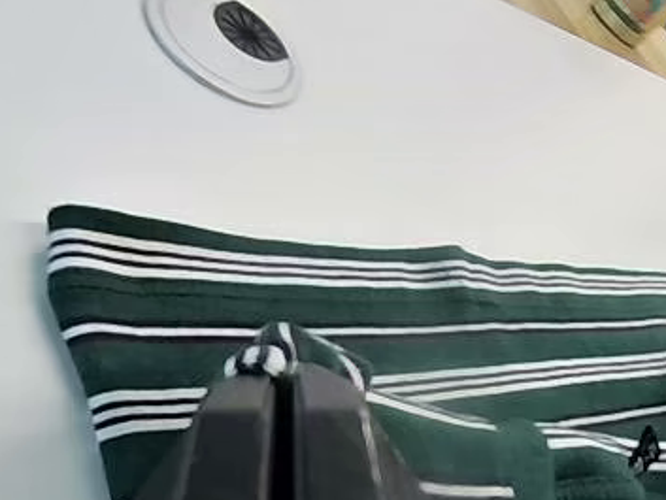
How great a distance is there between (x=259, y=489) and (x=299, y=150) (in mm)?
174

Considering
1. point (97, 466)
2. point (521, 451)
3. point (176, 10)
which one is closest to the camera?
point (97, 466)

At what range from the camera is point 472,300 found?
0.669ft

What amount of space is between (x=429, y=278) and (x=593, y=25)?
0.506m

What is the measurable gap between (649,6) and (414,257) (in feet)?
1.730

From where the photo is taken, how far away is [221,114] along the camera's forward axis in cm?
20.8

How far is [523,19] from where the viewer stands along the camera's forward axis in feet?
1.529

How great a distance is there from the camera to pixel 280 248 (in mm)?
166

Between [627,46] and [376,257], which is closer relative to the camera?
[376,257]

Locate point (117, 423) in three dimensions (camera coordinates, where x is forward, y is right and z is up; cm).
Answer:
(11.5, -4.6, -3.7)

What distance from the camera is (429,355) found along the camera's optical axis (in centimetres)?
17.7

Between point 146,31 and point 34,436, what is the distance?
15.3cm

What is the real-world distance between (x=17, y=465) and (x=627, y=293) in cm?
26.0

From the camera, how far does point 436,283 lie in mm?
197

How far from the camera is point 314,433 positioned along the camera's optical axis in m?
0.070

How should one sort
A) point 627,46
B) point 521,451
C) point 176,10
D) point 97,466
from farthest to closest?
point 627,46 → point 176,10 → point 521,451 → point 97,466

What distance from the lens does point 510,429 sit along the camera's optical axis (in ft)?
0.564

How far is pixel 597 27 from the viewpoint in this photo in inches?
23.71

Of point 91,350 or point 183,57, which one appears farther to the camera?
point 183,57

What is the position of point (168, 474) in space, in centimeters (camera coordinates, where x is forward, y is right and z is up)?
(6.3, -1.9, -2.7)

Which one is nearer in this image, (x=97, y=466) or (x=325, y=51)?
(x=97, y=466)

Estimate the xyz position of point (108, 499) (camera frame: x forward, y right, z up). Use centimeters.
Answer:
(11.4, -4.8, -5.4)

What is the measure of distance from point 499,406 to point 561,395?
3.3cm
